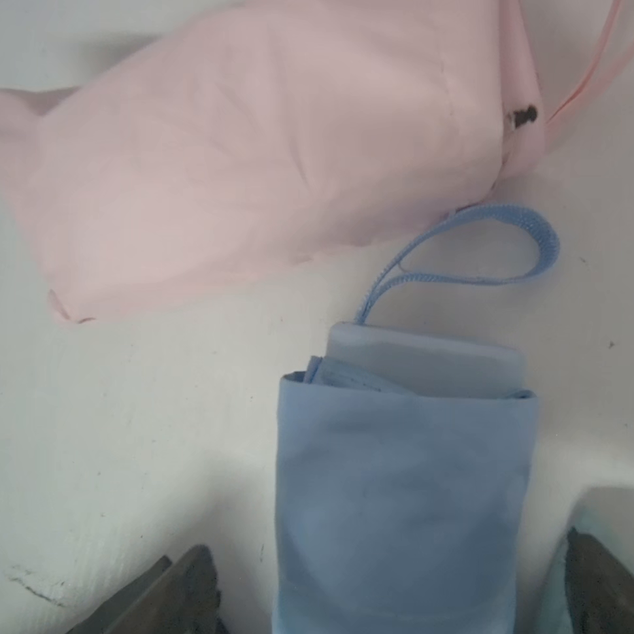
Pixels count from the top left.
The end effector reaches the pink umbrella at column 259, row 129 with its fingertips after moving 2.6cm to the left, 7.6cm up and 6.4cm forward.
